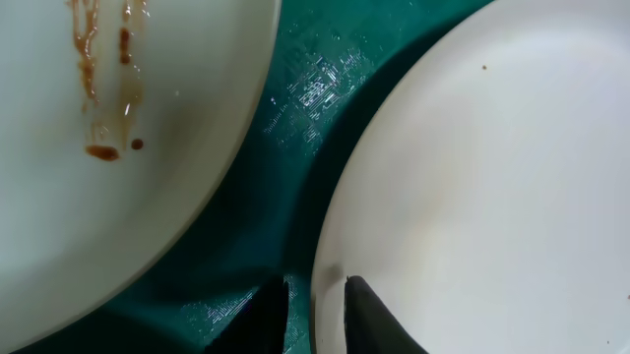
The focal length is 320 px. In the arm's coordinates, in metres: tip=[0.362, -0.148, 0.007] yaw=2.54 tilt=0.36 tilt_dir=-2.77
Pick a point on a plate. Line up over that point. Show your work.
Plate: pixel (477, 221)
Spot straight below the gripper: (310, 284)
Offset right in the picture ≈ 0.059 m
Offset up in the picture ≈ 0.016 m
Picture right, in the arm's axes = (cos(yaw), sin(yaw)) = (cos(2.54), sin(2.54)) = (-0.824, 0.566)
Picture up, in the arm's axes = (-sin(yaw), cos(yaw)) = (-0.566, -0.824)
Move = offset right · picture right + offset up · picture up = 0.059 · (-0.824, 0.566) + 0.016 · (-0.566, -0.824) = (-0.058, 0.020) m
Goal = tip + move = (0.362, -0.148) + (-0.058, 0.020) = (0.304, -0.128) m
Distance to move = √((-0.058)² + 0.020²) = 0.061 m
Lined up to begin with (within 0.02 m)? 0.061 ≥ 0.02, so no
